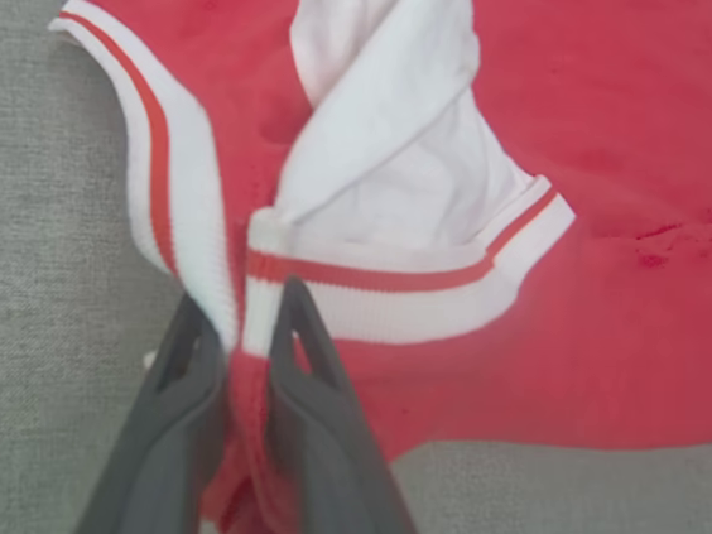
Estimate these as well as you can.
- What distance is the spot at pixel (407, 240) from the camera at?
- 18.1 centimeters
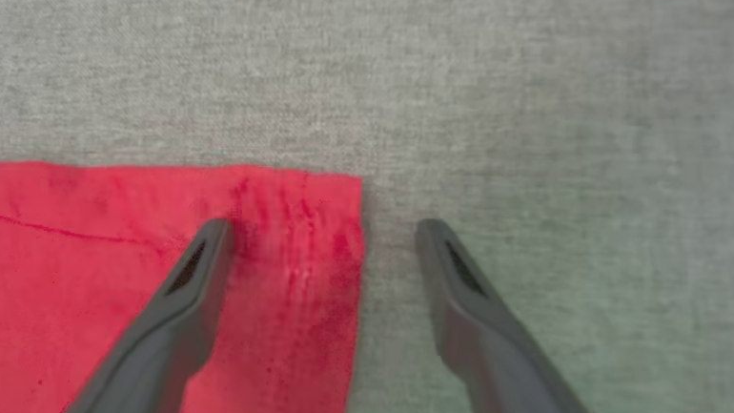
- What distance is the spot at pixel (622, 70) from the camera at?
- 10.5 centimeters
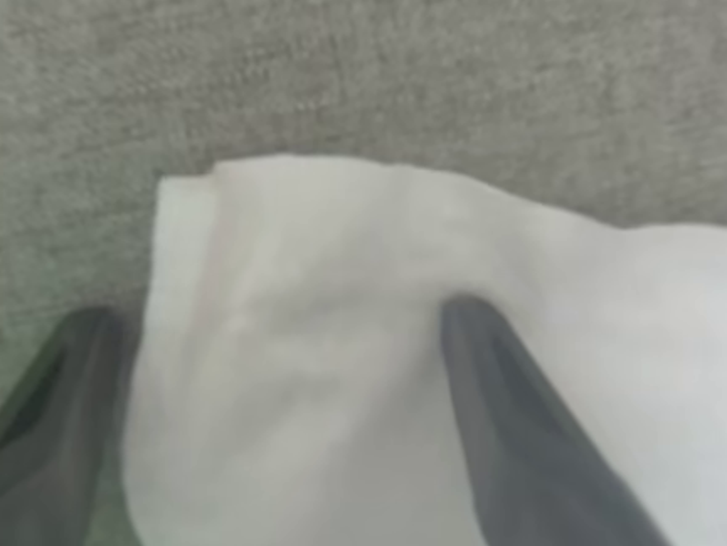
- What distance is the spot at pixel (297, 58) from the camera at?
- 8.5 centimeters
